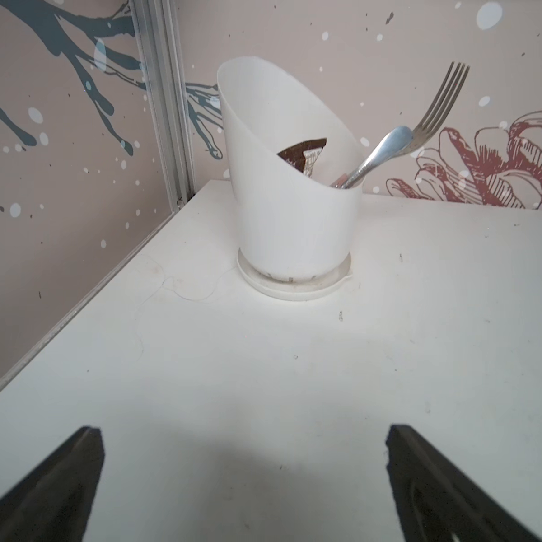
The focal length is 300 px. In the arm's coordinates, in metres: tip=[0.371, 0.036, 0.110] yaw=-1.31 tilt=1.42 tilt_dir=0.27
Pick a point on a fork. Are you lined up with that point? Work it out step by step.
Fork: pixel (429, 125)
Going straight down, the gripper lands: below the picture
Error right in the picture: about 0.143 m
Error up in the picture: about 0.201 m
Picture right, in the arm's axes = (cos(yaw), sin(yaw)) = (cos(-1.31), sin(-1.31)) = (0.258, -0.966)
Picture up, in the arm's axes = (-sin(yaw), cos(yaw)) = (0.966, 0.258)
Move = error right * picture right + error up * picture up = 0.143 * (0.258, -0.966) + 0.201 * (0.966, 0.258) = (0.231, -0.086) m
Target = tip + move = (0.371, 0.036) + (0.231, -0.086) = (0.602, -0.050) m
Length of the move = sqrt(0.231^2 + (-0.086)^2) = 0.246 m
Lined up (within 0.02 m)? 0.246 >= 0.02, so no
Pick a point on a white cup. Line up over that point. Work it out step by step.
White cup: pixel (297, 215)
Going straight down, the gripper lands: below the picture
Error right in the picture: about 0.039 m
Error up in the picture: about 0.161 m
Picture right, in the arm's axes = (cos(yaw), sin(yaw)) = (cos(-1.31), sin(-1.31)) = (0.258, -0.966)
Picture up, in the arm's axes = (-sin(yaw), cos(yaw)) = (0.966, 0.258)
Move = error right * picture right + error up * picture up = 0.039 * (0.258, -0.966) + 0.161 * (0.966, 0.258) = (0.166, 0.004) m
Target = tip + move = (0.371, 0.036) + (0.166, 0.004) = (0.537, 0.040) m
Length of the move = sqrt(0.166^2 + 0.004^2) = 0.166 m
Lined up before the move (within 0.02 m)? 0.166 >= 0.02, so no
